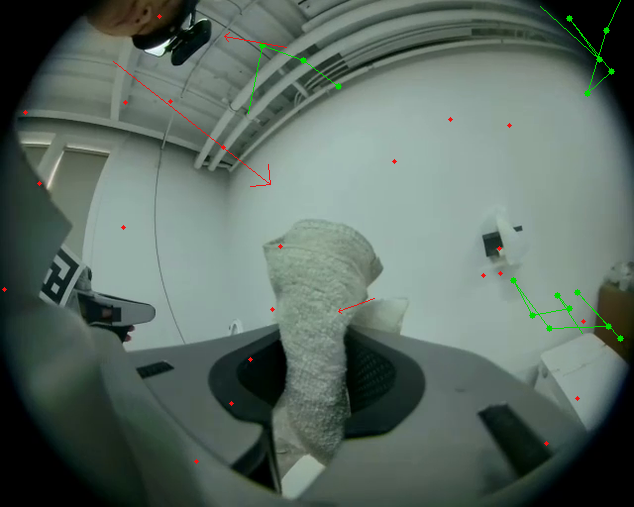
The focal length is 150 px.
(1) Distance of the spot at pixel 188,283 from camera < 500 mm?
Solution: No.
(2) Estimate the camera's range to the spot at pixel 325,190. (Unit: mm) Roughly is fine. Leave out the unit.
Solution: 1000
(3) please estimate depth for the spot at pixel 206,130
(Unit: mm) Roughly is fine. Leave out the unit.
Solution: 1343
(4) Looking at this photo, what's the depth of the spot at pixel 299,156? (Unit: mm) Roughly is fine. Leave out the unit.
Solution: 1150
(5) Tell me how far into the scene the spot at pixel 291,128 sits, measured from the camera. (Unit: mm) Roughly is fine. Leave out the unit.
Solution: 1230
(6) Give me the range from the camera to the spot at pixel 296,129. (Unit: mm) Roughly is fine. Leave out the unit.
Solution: 1192
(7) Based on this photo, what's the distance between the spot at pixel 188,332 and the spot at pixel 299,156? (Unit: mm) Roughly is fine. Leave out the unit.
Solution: 2079
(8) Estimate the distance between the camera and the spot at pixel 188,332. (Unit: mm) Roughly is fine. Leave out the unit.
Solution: 1192
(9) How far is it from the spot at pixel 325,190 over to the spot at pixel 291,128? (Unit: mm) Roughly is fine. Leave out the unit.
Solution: 874
